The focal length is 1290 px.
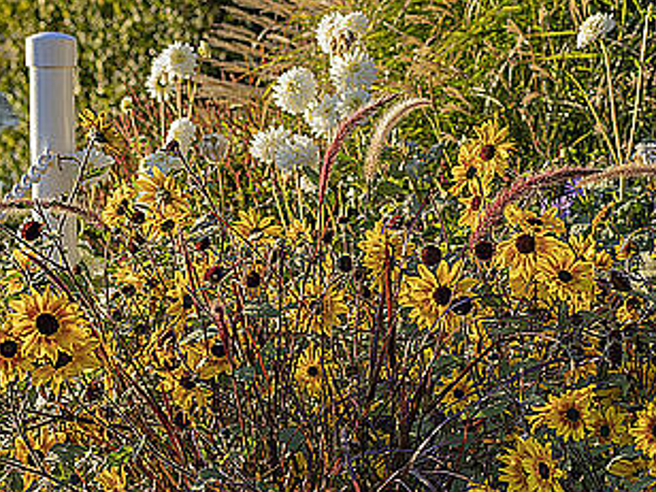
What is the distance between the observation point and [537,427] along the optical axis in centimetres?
168

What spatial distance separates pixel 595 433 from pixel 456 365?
0.65 ft

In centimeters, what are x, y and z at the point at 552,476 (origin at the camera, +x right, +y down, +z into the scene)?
(27, 28, 155)

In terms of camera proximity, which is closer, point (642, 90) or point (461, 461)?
point (461, 461)

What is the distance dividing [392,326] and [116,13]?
4382 millimetres

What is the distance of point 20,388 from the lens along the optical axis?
1858 millimetres

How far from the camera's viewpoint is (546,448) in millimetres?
1610

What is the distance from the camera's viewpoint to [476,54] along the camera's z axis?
11.2ft

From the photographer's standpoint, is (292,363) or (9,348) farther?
(292,363)

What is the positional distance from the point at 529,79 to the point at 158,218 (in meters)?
1.79

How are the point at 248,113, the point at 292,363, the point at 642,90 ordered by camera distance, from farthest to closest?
the point at 248,113 > the point at 642,90 > the point at 292,363

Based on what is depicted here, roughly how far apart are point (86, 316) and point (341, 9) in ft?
7.62

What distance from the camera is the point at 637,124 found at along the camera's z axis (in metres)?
3.24

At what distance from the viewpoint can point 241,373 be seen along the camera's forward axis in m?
1.60

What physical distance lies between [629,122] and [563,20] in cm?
35

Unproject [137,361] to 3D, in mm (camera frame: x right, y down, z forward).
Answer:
(-269, 162, 1801)

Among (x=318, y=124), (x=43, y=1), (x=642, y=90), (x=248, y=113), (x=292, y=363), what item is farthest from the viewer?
(x=43, y=1)

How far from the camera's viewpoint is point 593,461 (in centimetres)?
172

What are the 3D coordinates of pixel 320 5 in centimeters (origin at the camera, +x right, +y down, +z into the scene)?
(-2, -73, 391)

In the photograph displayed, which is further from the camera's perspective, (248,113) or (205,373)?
(248,113)

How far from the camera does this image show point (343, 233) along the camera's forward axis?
76.5 inches

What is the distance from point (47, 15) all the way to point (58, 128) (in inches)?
131

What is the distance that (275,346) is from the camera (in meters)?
1.70
